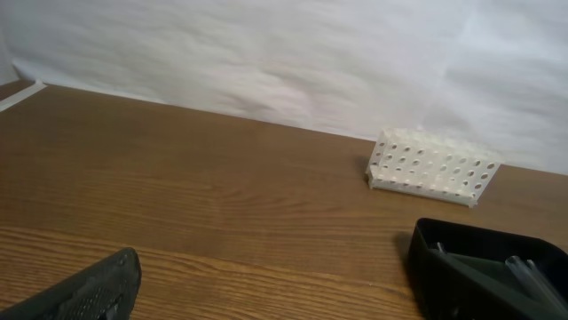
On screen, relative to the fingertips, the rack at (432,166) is higher.
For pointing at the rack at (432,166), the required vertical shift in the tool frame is down.
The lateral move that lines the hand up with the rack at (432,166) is 0.227m right.
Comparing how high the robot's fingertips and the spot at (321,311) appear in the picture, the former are higher.
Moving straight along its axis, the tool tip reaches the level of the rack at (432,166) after 0.353m.
